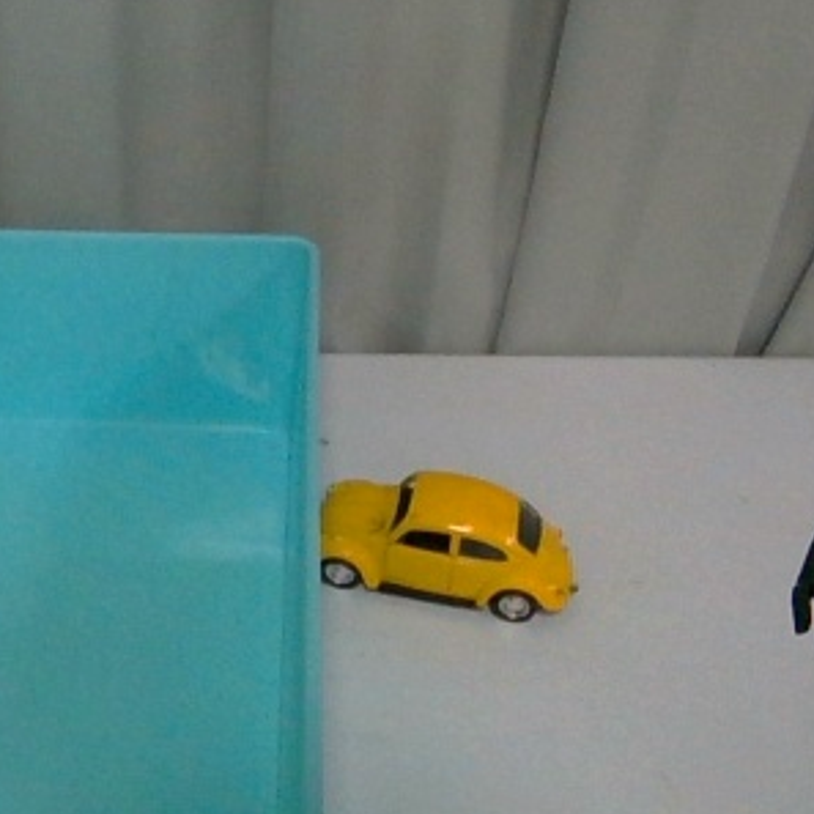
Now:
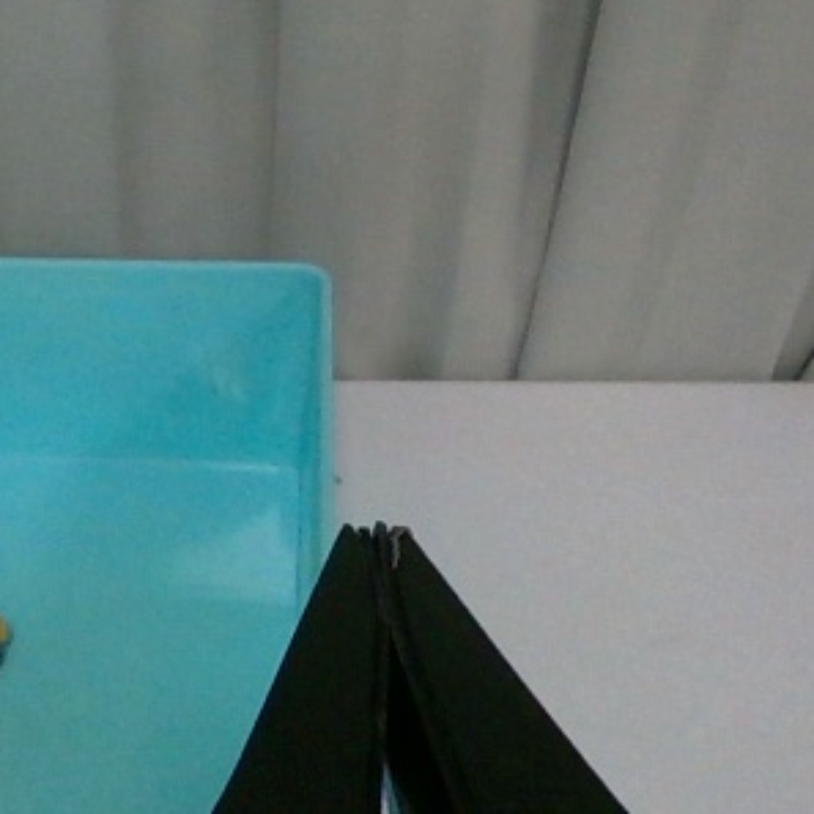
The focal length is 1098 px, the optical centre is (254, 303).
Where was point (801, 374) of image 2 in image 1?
[763, 350]
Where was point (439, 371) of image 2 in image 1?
[422, 345]
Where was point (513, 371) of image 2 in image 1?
[492, 346]
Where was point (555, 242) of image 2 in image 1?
[528, 223]
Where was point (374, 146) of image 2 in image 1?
[358, 131]
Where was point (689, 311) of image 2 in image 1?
[655, 289]
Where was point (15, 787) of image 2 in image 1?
[23, 710]
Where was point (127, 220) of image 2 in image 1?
[128, 200]
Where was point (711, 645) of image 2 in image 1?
[668, 592]
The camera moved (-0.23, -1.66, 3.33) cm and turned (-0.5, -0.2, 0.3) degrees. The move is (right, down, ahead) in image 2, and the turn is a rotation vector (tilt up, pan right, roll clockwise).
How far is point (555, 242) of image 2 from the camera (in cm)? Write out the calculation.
Match in image 1: (528, 223)
Lens distortion: small
Corrected for the turn = (528, 223) rotated by (0.5, 0.2, -0.3) degrees = (532, 212)
Shift in y = 212 - 242 = -30 px
Pixels from centre = 212 - 303 = -91 px
Depth = (focal length × move down - pixels from centre × move ahead) / shift = (1098 × (-1.66) - (-91) × 3.33) / (-30) = (-1822.68 - (-303.03)) / (-30) = -1519.65 / (-30) = 50.7 cm
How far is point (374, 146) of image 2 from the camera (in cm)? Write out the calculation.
Match in image 1: (358, 131)
Lens distortion: small
Corrected for the turn = (358, 131) rotated by (0.5, 0.2, -0.3) degrees = (361, 121)
Shift in y = 121 - 146 = -25 px
Pixels from centre = 121 - 303 = -182 px
Depth = (focal length × move down - pixels from centre × move ahead) / shift = (1098 × (-1.66) - (-182) × 3.33) / (-25) = (-1822.68 - (-606.06)) / (-25) = -1216.62 / (-25) = 48.7 cm
